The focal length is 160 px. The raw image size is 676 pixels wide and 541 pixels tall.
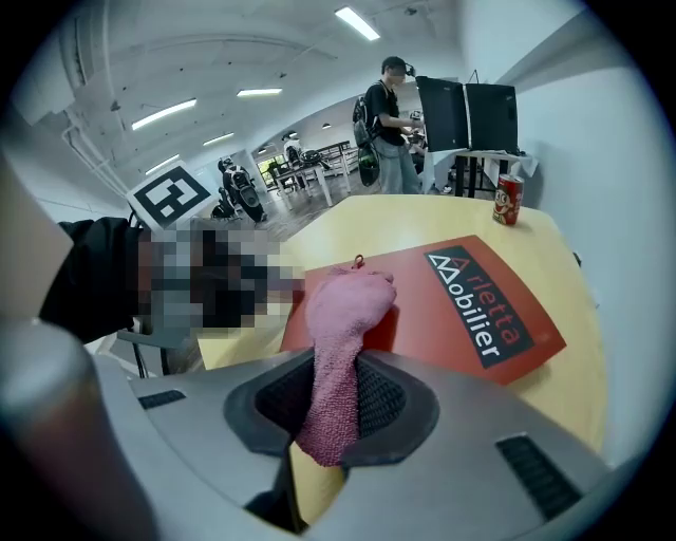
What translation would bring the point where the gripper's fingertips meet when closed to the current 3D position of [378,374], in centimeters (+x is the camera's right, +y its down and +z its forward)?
(2.8, 0.0, -3.8)

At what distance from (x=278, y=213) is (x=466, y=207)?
372.6 centimetres

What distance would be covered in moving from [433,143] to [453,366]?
1.14 metres

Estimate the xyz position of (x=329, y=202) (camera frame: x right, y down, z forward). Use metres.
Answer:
(-0.130, -1.160, 2.736)

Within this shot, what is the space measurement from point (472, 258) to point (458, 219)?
17.6 centimetres

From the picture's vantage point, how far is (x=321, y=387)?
80 mm

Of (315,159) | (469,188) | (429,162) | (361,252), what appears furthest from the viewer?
(315,159)

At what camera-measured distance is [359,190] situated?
3.00 metres

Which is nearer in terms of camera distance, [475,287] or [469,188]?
[475,287]

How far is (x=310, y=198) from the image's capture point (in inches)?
143.90

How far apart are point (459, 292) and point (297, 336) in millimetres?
162

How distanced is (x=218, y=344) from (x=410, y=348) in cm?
26.7

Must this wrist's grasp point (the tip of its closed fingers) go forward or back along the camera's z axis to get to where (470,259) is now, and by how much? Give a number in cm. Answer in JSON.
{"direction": "forward", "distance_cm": 4.2}

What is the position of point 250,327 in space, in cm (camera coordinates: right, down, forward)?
(-12.6, 8.8, 21.1)

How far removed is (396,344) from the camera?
115 mm

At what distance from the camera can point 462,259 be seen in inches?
6.03

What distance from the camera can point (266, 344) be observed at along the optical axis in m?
0.18

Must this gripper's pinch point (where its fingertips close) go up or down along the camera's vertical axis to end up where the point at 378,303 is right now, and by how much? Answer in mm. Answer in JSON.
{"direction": "up", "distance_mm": 26}

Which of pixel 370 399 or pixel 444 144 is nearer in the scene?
pixel 370 399

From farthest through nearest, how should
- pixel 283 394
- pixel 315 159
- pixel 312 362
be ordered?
pixel 315 159, pixel 312 362, pixel 283 394

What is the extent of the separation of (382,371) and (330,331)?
4.0 cm

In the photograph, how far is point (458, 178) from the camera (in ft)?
3.61

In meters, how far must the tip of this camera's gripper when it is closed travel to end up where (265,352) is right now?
0.12

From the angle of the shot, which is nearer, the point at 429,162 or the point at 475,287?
the point at 475,287

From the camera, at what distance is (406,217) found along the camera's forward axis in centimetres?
33.0

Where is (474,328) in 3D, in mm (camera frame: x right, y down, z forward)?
(110, 48, 99)

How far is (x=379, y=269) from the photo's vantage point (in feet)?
0.60
